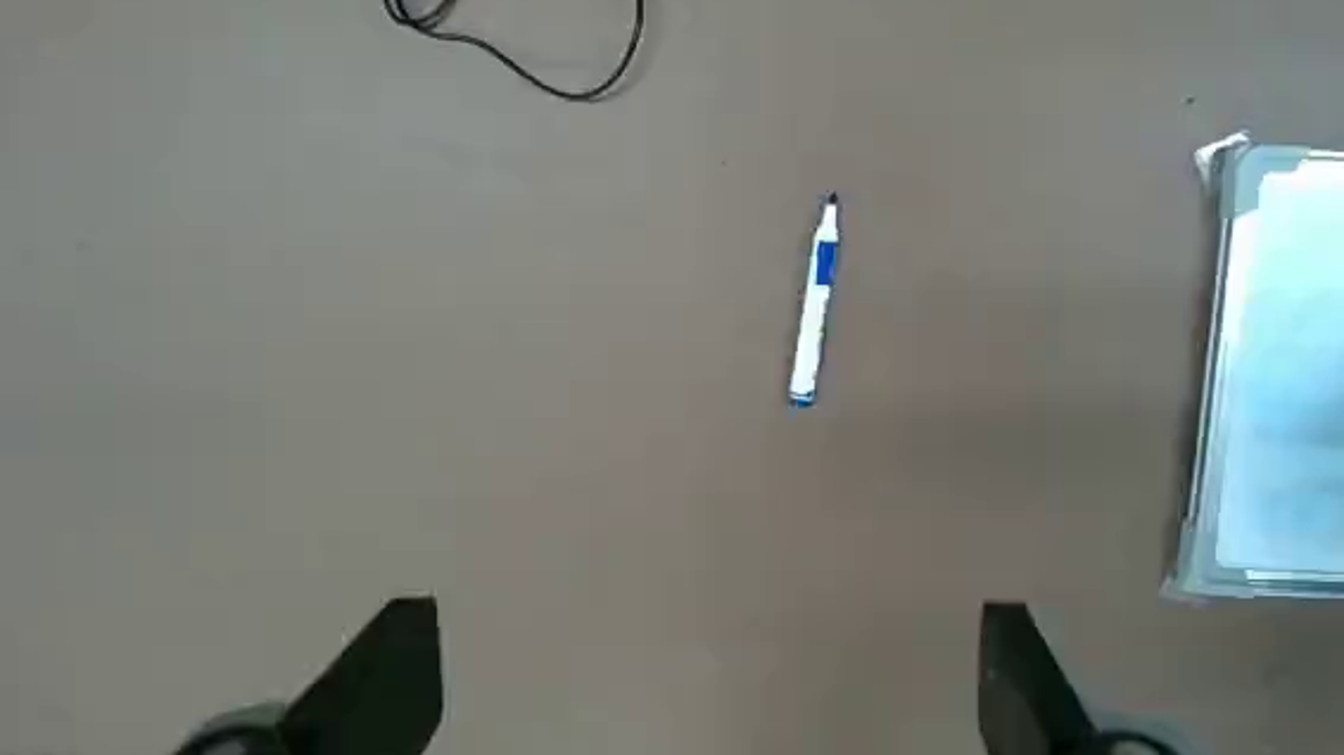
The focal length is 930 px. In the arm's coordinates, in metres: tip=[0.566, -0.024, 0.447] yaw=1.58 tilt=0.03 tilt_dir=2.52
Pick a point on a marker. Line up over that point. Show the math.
Marker: at (825, 238)
Going straight down, the gripper lands at: (750, 324)
Offset right in the picture: about 0.049 m
Offset up in the picture: about 0.057 m
Picture right, in the arm's axes = (cos(yaw), sin(yaw)) = (cos(1.58), sin(1.58)) = (-0.009, 1.000)
Picture up, in the arm's axes = (-sin(yaw), cos(yaw)) = (-1.000, -0.009)
Move = offset right * picture right + offset up * picture up = 0.049 * (-0.009, 1.000) + 0.057 * (-1.000, -0.009) = (-0.057, 0.048) m
New position = tip + move = (0.566, -0.024) + (-0.057, 0.048) = (0.509, 0.024) m
Distance to move = sqrt((-0.057)^2 + 0.048^2) = 0.075 m
Lined up before the move (within 0.02 m)? 0.075 >= 0.02, so no
